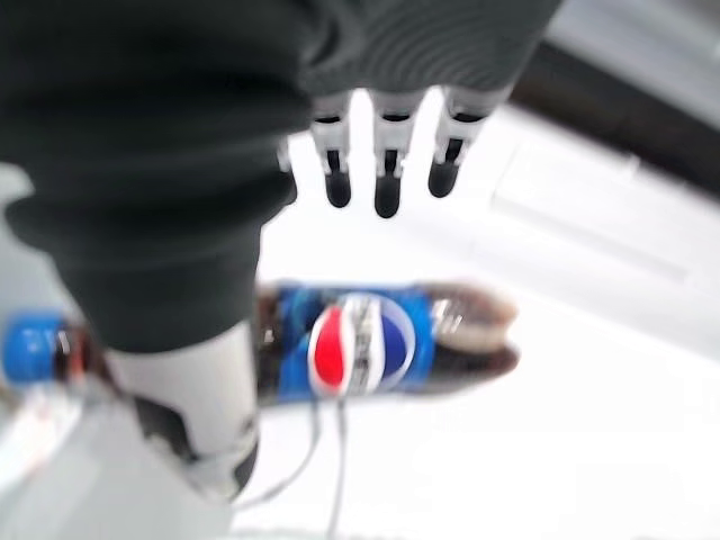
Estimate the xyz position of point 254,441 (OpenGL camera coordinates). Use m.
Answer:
(-0.024, -0.043, -0.099)

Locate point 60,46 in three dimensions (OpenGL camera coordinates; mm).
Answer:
(-30, 26, -37)

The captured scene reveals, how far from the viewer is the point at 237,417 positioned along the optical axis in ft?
0.292

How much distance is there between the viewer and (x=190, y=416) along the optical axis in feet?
0.268

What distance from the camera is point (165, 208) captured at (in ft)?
0.177

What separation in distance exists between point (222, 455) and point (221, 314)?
0.146 feet

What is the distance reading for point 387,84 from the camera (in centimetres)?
6.6

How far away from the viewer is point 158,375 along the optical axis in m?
0.074

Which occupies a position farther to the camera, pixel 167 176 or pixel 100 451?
pixel 100 451

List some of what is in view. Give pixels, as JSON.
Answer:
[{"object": "bottle", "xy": [371, 343]}]

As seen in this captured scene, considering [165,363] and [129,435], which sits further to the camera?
[129,435]

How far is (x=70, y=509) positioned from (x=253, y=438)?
13.1 cm

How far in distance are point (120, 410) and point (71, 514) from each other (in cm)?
4.7

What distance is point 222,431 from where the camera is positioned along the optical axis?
0.088 meters

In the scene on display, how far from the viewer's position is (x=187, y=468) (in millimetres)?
93

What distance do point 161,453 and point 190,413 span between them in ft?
0.063

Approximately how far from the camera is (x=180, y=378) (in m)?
0.075

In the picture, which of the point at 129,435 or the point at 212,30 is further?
the point at 129,435
